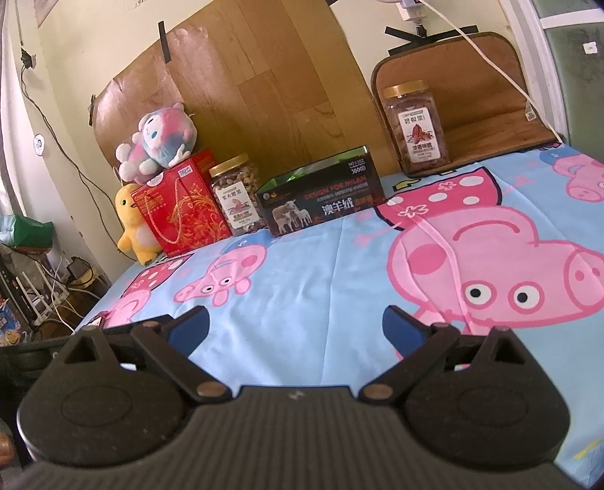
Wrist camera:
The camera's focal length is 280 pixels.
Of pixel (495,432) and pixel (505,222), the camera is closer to pixel (495,432).
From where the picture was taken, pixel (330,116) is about 57 centimetres away.
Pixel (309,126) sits 59 centimetres from the camera.
